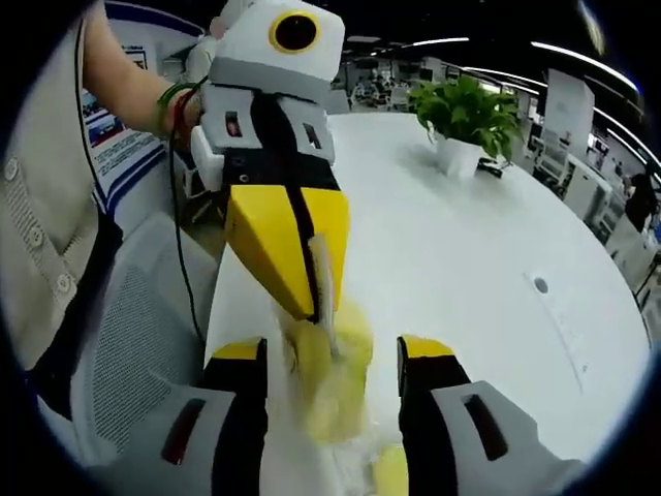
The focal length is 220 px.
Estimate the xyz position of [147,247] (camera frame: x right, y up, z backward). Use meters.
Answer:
(-0.274, -0.004, -0.239)

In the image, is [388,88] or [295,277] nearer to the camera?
[295,277]

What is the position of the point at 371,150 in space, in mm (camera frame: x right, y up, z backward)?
(155, 368, -788)

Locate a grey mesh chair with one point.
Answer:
[129, 331]

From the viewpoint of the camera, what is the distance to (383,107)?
185.40 inches

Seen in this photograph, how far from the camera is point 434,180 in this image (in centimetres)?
58.3

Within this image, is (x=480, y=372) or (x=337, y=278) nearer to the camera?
(x=337, y=278)

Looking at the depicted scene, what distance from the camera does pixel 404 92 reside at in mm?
4282

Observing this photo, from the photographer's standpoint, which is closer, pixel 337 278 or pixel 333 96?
pixel 337 278

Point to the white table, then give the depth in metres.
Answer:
(465, 248), 0.372 metres

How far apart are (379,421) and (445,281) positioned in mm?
237

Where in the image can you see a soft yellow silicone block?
(336, 388)

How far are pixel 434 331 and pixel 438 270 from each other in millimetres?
116

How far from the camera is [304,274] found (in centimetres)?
6.8

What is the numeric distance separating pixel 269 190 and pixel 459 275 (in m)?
0.356

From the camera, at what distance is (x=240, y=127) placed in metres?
0.084

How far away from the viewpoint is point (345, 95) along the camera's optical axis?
2278 mm

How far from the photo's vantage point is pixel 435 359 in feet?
0.252

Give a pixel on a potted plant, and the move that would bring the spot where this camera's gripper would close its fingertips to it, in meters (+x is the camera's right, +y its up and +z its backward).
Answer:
(469, 119), offset (0.355, 0.388, -0.297)

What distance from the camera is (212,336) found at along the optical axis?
273 mm

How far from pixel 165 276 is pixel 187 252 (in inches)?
2.74
